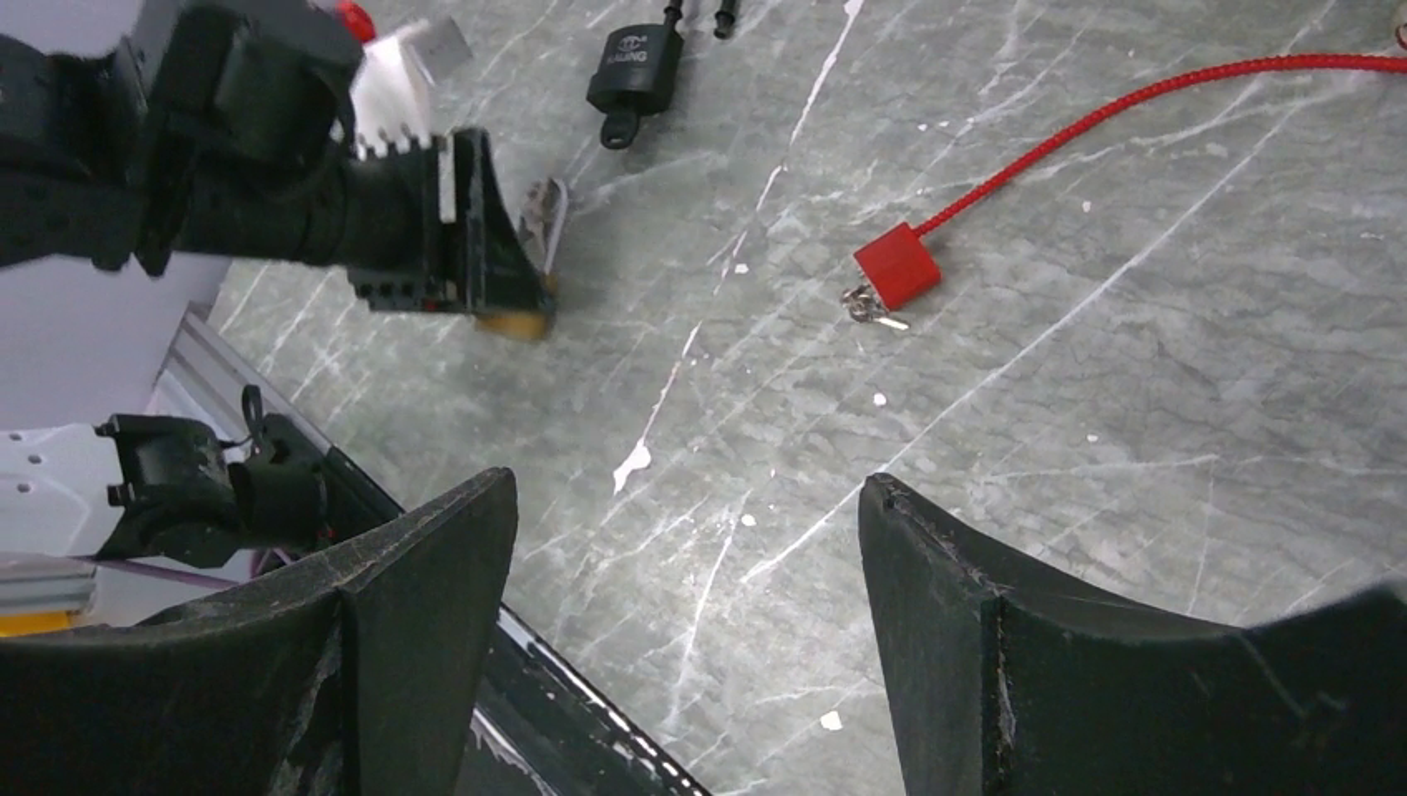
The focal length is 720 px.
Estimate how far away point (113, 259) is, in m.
0.286
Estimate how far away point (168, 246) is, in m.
0.302
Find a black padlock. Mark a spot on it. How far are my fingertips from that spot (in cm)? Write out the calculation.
Where the fingertips would meet: at (688, 485), depth ≈ 14.9 cm
Black padlock: at (632, 82), depth ≈ 43.9 cm
Ahead = object depth - fingertip depth = 43.9 - 14.9 = 29.0 cm
Right of the fingertips ≈ -4.5 cm
Down from the fingertips ≈ -21.0 cm
Straight-line distance = √(ahead² + right² + down²) = √(29.0² + (-4.5)² + (-21.0)²) = 36.1 cm
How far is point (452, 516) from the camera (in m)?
0.113
